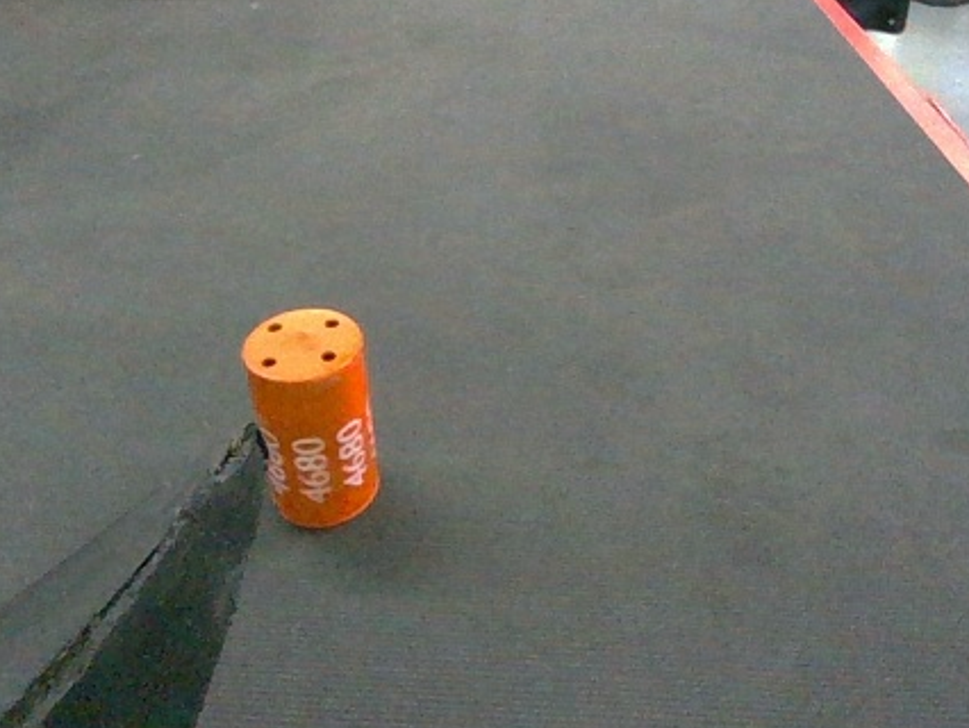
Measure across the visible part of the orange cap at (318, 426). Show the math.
Real span ≈ 9.1 cm
Endpoints: (294, 309), (339, 523)
Span in the image = √((339 - 294)² + (523 - 309)²) = 219 px
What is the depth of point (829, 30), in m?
1.01
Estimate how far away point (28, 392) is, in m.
0.45
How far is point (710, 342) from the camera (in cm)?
49.8
